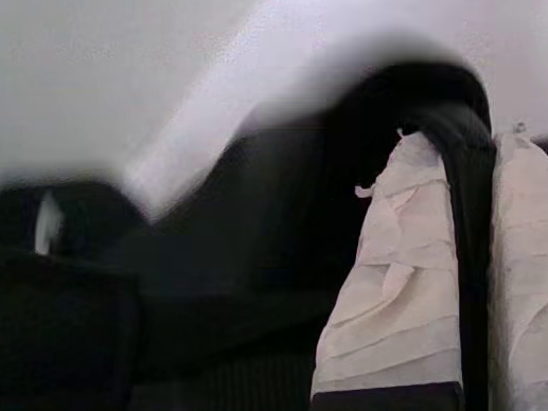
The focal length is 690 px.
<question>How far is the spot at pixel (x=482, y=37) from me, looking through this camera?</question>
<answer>In camera coordinates, the spot at pixel (x=482, y=37) has a depth of 51.7 centimetres.</answer>
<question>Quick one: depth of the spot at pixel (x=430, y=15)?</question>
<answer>In camera coordinates, the spot at pixel (x=430, y=15) has a depth of 55.4 centimetres.</answer>
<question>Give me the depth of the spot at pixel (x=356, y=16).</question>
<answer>Seen from the camera, the spot at pixel (x=356, y=16) lies at a depth of 56.7 centimetres.</answer>
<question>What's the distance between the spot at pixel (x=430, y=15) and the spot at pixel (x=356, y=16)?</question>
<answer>As the crow flies, the spot at pixel (x=430, y=15) to the spot at pixel (x=356, y=16) is 6.2 centimetres.</answer>
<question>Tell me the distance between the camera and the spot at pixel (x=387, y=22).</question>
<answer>By my estimate, the spot at pixel (x=387, y=22) is 55.6 centimetres from the camera.</answer>
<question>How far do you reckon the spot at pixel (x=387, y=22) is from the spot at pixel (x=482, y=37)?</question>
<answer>The distance separating the spot at pixel (x=387, y=22) and the spot at pixel (x=482, y=37) is roughly 8.2 centimetres.</answer>
